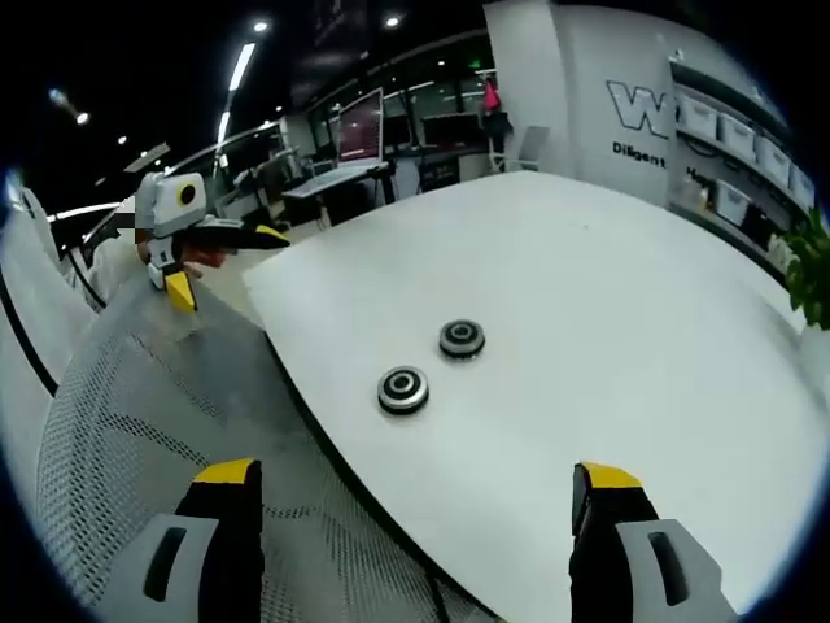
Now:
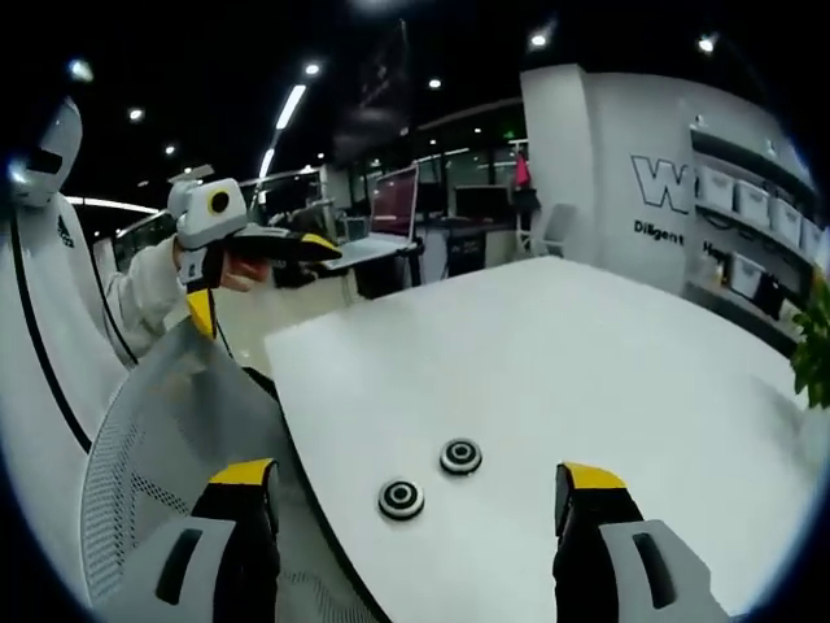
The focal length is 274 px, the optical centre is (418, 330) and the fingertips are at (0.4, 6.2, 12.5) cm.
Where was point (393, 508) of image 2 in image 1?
[394, 399]
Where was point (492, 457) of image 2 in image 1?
[494, 339]
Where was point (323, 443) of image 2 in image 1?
[313, 353]
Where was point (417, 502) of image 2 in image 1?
[420, 391]
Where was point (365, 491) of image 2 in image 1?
[361, 390]
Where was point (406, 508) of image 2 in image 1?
[409, 397]
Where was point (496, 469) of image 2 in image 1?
[500, 350]
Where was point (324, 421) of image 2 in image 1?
[312, 332]
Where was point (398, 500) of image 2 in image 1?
[399, 390]
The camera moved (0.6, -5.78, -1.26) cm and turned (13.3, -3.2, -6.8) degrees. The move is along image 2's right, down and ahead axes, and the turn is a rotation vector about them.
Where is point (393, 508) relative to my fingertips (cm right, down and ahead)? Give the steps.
In image 1: (394, 399)
Lens distortion: too large to triangulate
Estimated depth: about 20.8 cm
Right of the camera: about -2.2 cm
Down from the camera: about 15.9 cm
Offset = (right, down, depth) - fingertips = (-2.2, 15.9, 20.8) - (0.4, 6.2, 12.5) = (-2.6, 9.7, 8.3) cm
Is that point where the fingertips would close? no
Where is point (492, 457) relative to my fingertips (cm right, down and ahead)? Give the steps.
In image 1: (494, 339)
Lens distortion: too large to triangulate
Estimated depth: about 27.1 cm
Right of the camera: about 8.1 cm
Down from the camera: about 13.9 cm
Offset = (right, down, depth) - fingertips = (8.1, 13.9, 27.1) - (0.4, 6.2, 12.5) = (7.7, 7.7, 14.6) cm
Is that point where the fingertips would close? no
